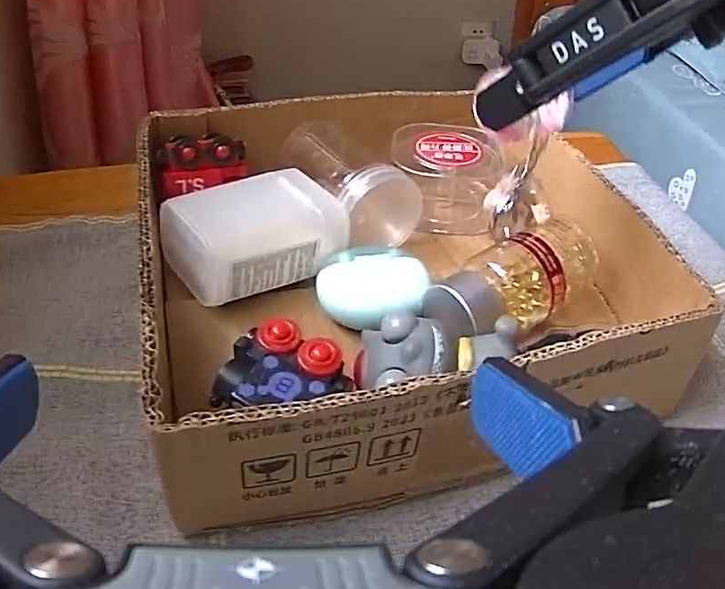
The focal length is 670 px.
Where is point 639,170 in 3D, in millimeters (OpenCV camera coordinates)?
(240, -98, 536)

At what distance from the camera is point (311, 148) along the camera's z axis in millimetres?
416

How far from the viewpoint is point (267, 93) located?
1.438m

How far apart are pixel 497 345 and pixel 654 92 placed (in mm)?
859

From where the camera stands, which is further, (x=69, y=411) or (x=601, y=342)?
(x=69, y=411)

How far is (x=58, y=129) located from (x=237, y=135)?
394 millimetres

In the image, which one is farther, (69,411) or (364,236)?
(364,236)

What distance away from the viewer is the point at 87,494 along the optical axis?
266 millimetres

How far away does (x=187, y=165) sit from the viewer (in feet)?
1.242

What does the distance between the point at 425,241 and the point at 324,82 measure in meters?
1.143

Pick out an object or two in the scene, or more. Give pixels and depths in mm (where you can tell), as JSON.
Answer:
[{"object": "mint egg-shaped case", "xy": [371, 289], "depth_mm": 329}, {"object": "red-lidded clear tub", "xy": [448, 154]}, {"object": "open cardboard box", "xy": [443, 464], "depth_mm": 275}, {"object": "clear cup", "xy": [353, 185]}, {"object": "white bottle", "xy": [255, 235], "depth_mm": 322}, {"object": "red toy car", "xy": [205, 167], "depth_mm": 385}]

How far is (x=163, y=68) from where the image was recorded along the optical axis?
779 millimetres

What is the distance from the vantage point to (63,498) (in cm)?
26.2

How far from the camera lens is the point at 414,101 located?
0.441 metres

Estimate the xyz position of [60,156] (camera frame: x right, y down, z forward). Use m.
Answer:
(-0.353, -0.158, 0.720)

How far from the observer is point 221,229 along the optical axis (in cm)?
32.1

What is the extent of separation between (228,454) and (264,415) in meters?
0.022

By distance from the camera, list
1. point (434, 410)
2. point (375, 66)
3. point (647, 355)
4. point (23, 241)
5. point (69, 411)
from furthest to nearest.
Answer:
point (375, 66), point (23, 241), point (69, 411), point (647, 355), point (434, 410)
